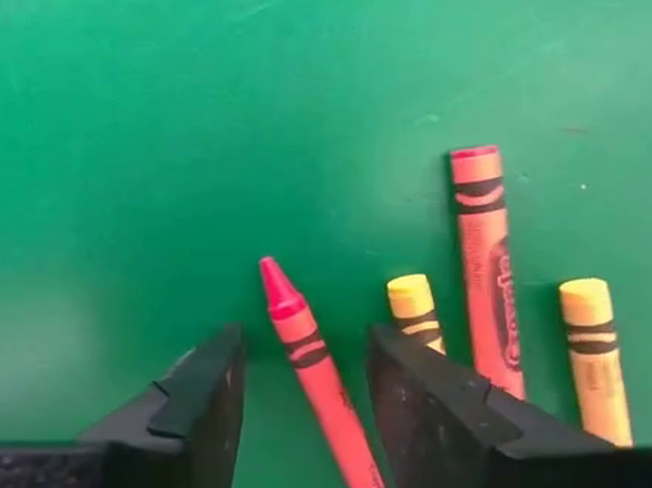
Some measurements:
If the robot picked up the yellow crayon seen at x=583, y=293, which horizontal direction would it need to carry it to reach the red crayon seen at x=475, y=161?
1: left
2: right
1

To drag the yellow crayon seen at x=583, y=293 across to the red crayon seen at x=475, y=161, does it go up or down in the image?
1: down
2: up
2

